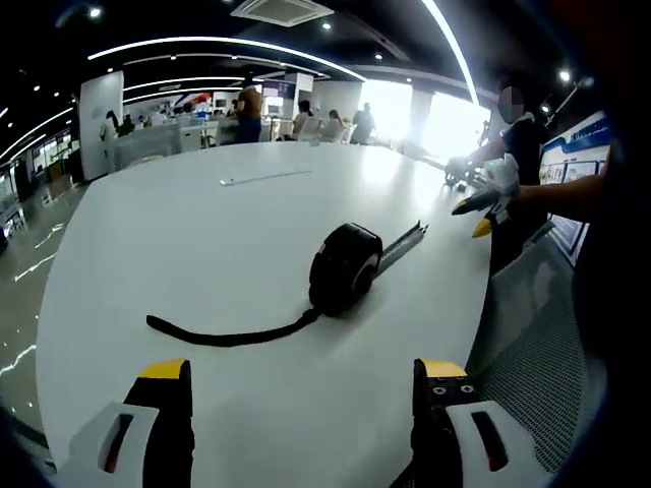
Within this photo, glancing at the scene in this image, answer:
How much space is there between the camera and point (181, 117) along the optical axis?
3.482 meters

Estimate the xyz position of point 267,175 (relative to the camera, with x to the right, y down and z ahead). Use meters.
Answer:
(-0.133, -0.234, 0.576)

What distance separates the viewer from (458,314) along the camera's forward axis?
0.801ft

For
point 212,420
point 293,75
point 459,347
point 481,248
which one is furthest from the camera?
point 293,75

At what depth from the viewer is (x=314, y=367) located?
0.581ft

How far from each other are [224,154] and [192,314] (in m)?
0.813

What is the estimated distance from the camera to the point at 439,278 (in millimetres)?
304

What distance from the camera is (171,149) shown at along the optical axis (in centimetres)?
91.4

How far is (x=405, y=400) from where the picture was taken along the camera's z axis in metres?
0.154

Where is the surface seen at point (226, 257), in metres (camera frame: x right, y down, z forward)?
(-0.119, 0.001, 0.278)

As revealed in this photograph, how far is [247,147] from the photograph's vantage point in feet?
2.970

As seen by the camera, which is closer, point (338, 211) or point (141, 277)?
point (141, 277)

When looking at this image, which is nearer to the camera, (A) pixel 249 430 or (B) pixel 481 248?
(A) pixel 249 430

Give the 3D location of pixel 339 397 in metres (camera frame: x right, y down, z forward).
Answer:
(0.022, 0.120, 0.156)

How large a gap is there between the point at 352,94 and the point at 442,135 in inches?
115.57

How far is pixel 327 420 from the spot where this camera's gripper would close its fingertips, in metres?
0.077

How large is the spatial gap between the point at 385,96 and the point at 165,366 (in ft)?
20.887

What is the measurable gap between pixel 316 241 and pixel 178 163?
0.714m

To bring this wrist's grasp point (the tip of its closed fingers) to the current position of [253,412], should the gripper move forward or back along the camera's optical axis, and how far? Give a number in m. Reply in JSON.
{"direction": "forward", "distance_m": 0.020}

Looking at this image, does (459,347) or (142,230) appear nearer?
(459,347)

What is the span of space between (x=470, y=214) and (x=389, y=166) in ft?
1.664

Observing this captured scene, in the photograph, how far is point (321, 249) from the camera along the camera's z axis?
0.209 meters

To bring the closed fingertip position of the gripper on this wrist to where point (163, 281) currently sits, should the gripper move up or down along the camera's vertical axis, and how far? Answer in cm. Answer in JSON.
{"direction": "up", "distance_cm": 2.8}

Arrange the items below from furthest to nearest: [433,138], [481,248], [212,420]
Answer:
[433,138] → [481,248] → [212,420]

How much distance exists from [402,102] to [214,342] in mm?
6045

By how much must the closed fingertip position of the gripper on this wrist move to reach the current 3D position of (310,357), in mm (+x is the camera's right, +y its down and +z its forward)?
(-6, 34, 69)

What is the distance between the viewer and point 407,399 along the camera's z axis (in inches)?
6.08
